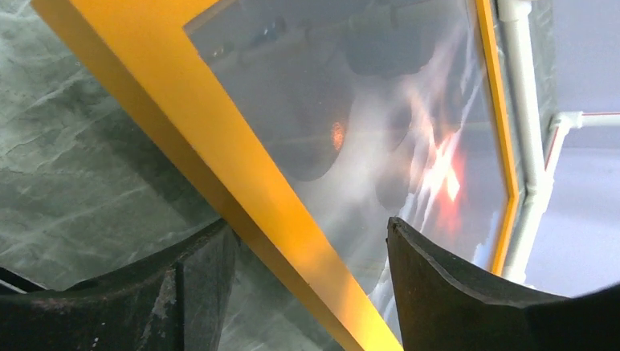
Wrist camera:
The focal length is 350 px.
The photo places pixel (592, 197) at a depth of 648 millimeters.
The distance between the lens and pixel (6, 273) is 117 millimeters.
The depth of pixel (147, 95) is 94 millimeters.
